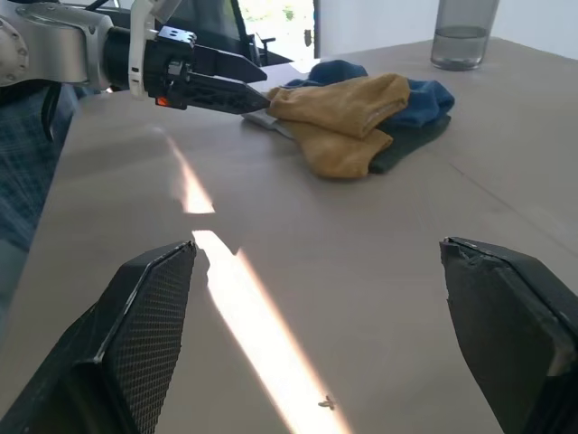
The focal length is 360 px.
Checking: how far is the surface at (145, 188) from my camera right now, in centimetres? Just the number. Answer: 35.5
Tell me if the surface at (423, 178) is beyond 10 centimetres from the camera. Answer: yes
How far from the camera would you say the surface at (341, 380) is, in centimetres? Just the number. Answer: 19.3
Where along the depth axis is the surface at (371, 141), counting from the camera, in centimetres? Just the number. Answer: 36.0
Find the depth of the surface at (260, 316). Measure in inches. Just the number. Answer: 9.1
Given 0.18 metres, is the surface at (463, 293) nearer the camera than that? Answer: yes
